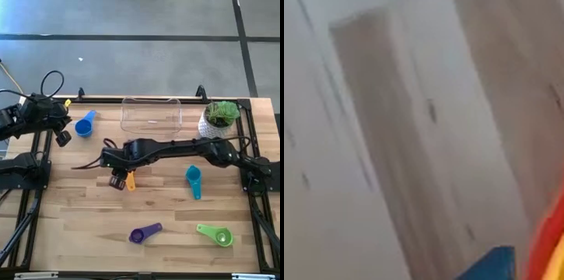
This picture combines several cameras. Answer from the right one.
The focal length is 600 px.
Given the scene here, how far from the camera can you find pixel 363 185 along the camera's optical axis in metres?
0.21

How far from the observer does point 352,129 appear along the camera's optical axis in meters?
0.22

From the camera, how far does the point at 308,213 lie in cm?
21.5

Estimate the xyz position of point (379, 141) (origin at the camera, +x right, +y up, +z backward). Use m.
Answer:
(-0.014, -0.001, -0.214)

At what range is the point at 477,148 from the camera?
0.21 m

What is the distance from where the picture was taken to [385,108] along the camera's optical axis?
215mm

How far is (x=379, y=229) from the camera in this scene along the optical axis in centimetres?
21.0

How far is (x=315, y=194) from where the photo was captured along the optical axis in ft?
0.71

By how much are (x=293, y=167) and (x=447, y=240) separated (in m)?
0.06

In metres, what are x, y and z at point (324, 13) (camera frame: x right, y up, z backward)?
(-0.033, 0.044, -0.222)

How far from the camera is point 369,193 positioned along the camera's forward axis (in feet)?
0.70

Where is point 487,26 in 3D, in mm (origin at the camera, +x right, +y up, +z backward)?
(23, 40, -212)

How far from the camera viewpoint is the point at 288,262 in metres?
0.21
